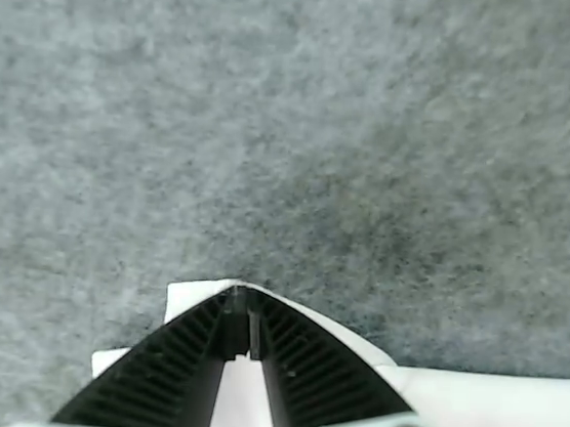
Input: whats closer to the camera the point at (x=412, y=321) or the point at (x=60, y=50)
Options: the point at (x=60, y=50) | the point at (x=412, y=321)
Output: the point at (x=60, y=50)
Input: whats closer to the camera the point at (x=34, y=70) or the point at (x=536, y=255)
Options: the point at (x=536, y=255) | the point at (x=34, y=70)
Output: the point at (x=34, y=70)
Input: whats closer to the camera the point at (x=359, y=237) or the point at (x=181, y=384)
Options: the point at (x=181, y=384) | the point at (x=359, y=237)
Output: the point at (x=181, y=384)
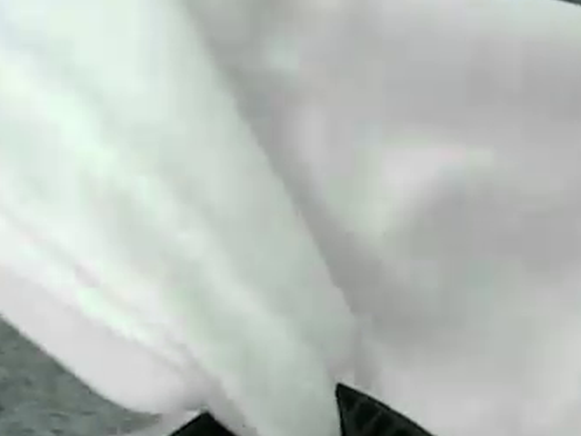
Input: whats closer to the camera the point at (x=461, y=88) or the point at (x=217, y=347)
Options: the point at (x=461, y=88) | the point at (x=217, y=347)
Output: the point at (x=217, y=347)
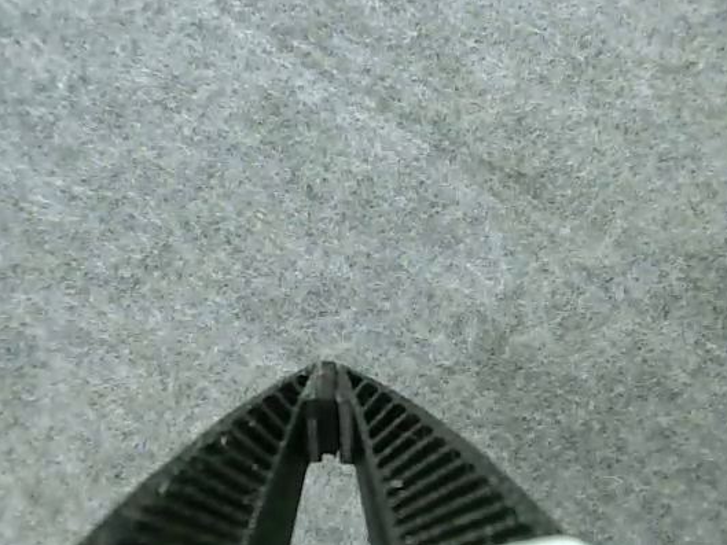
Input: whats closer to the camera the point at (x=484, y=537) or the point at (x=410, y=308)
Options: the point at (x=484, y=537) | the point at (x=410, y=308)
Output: the point at (x=484, y=537)
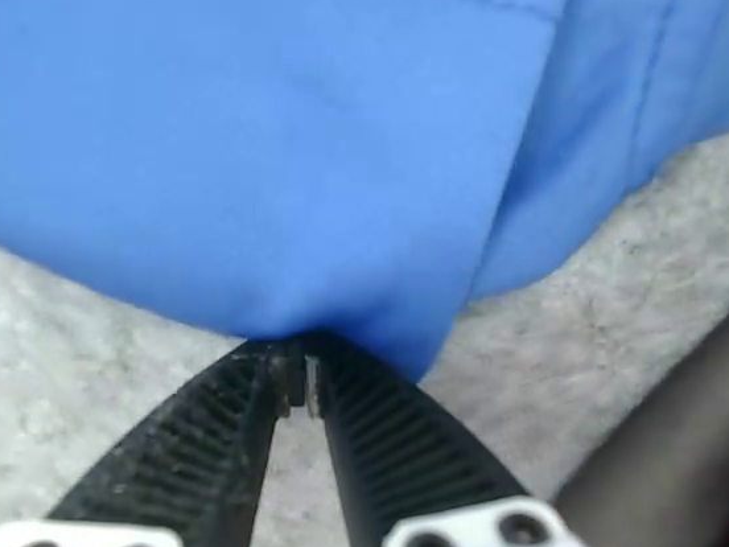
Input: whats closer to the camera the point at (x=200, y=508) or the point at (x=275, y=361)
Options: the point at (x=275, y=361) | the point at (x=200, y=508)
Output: the point at (x=200, y=508)
